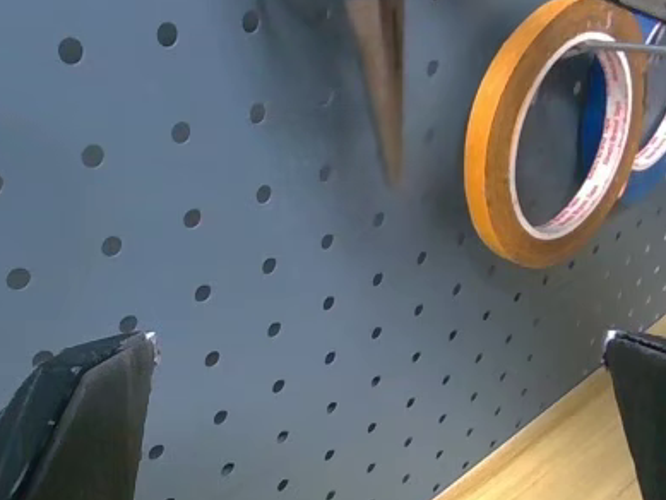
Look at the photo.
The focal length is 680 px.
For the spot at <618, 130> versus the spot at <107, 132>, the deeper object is the spot at <618, 130>.
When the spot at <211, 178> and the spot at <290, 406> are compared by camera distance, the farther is the spot at <290, 406>.
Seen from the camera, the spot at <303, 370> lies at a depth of 26 cm.
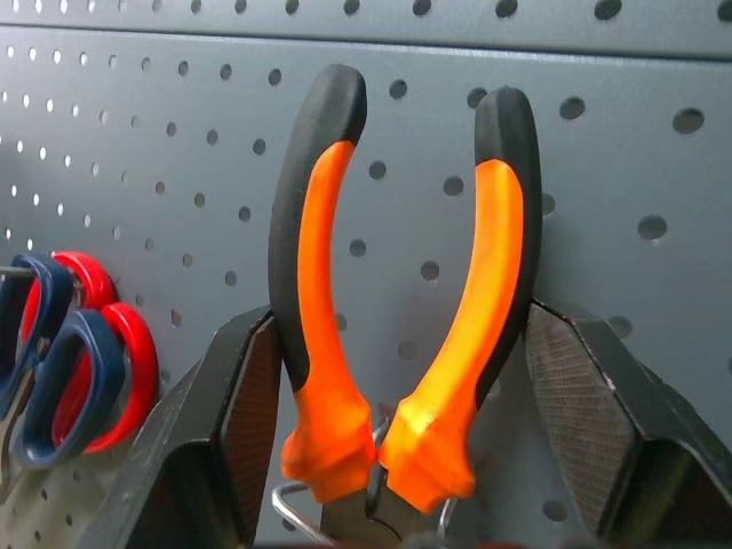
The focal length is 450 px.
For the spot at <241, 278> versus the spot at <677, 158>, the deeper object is the spot at <241, 278>.
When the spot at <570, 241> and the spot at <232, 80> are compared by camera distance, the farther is the spot at <232, 80>.
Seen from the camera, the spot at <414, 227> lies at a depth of 14 cm.
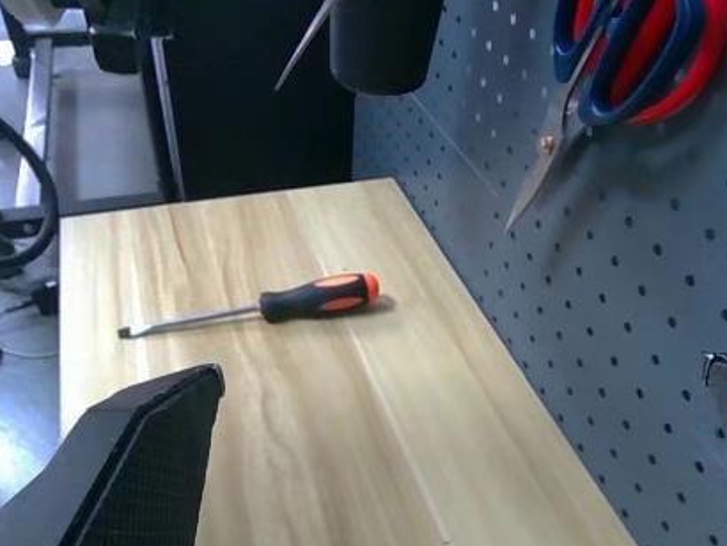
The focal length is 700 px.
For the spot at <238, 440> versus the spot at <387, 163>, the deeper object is the spot at <387, 163>.
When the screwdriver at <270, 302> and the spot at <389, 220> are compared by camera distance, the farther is the spot at <389, 220>.
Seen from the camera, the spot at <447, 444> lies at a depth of 41 cm.
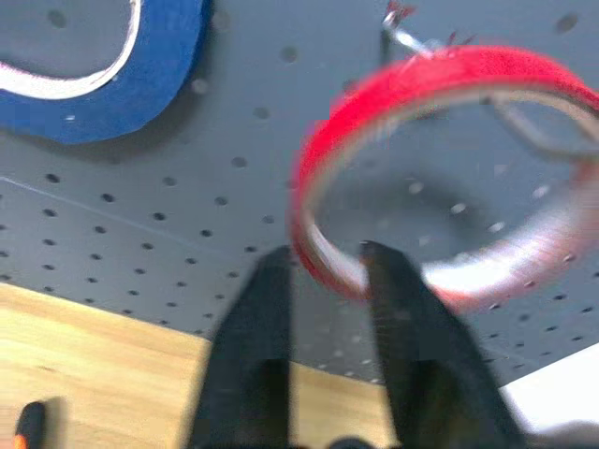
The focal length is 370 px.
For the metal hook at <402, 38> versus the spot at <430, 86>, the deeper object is the metal hook at <402, 38>.
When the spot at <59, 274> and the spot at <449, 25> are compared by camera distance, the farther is the spot at <59, 274>.
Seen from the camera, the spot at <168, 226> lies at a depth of 18 cm.
